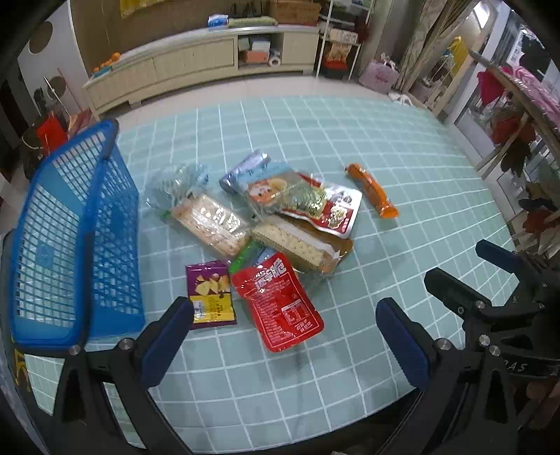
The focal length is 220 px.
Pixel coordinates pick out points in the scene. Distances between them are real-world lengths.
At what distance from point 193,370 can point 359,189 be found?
0.31 m

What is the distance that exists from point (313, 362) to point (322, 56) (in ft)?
5.74

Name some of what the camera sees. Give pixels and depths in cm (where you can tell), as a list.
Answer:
- checked tablecloth [350,350]: 19.7 cm
- blue basket [75,242]

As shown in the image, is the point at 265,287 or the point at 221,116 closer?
the point at 265,287

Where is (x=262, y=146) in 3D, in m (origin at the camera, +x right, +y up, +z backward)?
(-0.032, 0.136, -0.308)

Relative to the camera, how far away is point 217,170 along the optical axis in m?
0.28

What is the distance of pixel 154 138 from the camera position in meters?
0.30

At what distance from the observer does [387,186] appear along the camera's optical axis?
0.30m

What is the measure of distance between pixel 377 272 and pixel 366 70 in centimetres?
172.1

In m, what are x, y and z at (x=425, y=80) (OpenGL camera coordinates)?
(1.372, 1.502, -1.327)

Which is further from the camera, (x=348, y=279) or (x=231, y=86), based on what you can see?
(x=231, y=86)

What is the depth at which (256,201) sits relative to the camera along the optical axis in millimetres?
234

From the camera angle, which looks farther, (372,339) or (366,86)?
(366,86)

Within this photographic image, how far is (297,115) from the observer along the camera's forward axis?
13.94 inches

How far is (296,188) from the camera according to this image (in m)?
0.25

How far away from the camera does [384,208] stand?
10.55 inches

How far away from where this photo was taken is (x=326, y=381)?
182mm

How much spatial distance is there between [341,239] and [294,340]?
0.412ft
